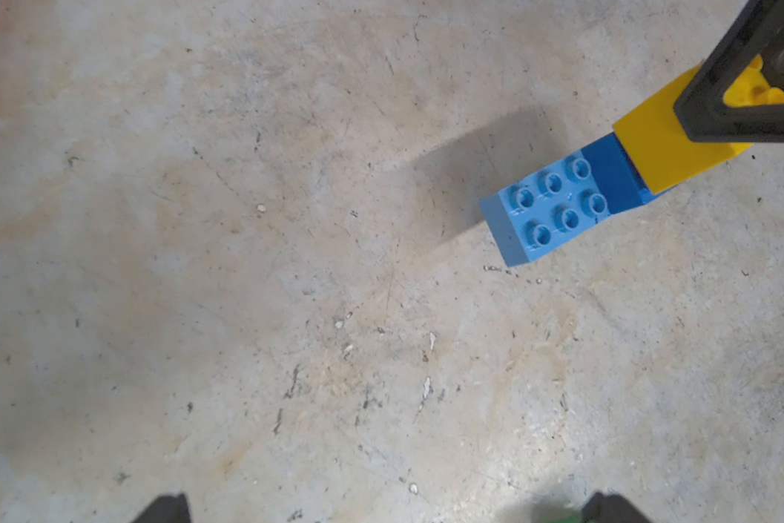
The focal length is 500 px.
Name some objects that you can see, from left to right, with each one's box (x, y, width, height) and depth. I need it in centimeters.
- blue toy brick: [481, 154, 130, 112], 20.9 cm
- blue toy brick: [581, 133, 74, 81], 21.1 cm

